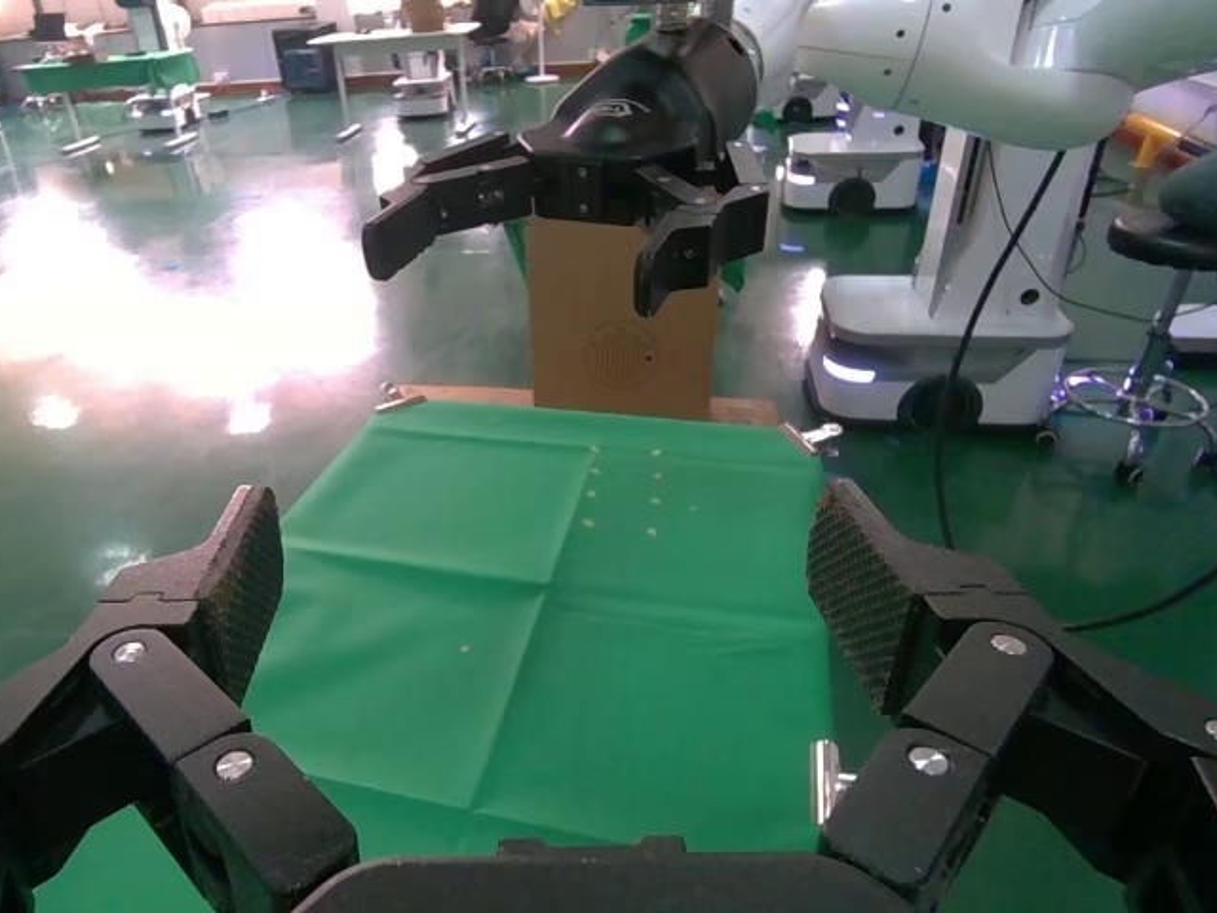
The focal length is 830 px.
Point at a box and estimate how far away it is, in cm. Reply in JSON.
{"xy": [620, 362], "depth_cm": 168.3}
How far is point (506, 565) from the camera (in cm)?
84.6
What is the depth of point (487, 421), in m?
1.089
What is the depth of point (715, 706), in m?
0.691
